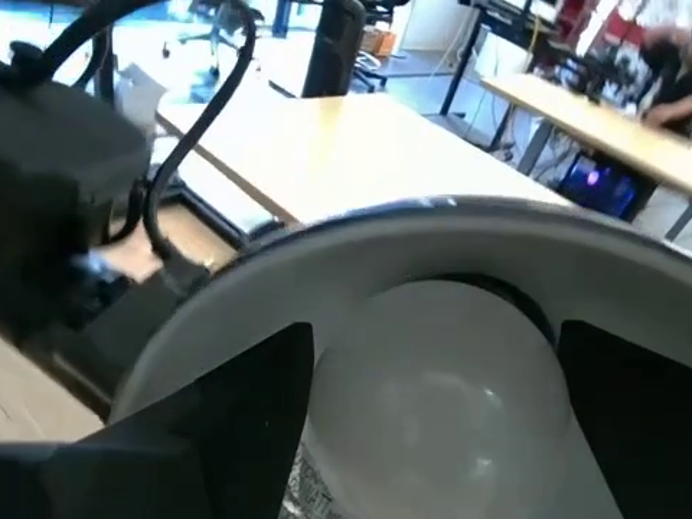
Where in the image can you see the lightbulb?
[430,424]

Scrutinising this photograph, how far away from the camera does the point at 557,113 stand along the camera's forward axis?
214.4 centimetres

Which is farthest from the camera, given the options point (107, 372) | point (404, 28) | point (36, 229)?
point (404, 28)

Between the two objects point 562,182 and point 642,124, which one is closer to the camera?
point 642,124

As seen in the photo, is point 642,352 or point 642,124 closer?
point 642,352

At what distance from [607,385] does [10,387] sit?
480 millimetres

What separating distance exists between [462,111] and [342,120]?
8.833 feet

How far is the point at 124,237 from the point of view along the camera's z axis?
233 mm

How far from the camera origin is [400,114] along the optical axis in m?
1.354

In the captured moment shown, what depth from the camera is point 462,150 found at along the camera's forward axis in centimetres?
125.3

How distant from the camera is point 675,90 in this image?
271.5 centimetres

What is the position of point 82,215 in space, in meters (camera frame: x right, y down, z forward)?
(-0.103, -0.017, 0.196)

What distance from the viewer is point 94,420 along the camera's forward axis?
413 millimetres

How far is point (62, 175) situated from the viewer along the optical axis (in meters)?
0.179

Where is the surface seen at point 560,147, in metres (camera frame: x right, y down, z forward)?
(1.346, -0.702, 2.804)

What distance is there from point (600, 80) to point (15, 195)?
331.8cm

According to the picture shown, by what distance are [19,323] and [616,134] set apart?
8.117 feet

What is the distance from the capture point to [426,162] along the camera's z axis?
3.662 ft
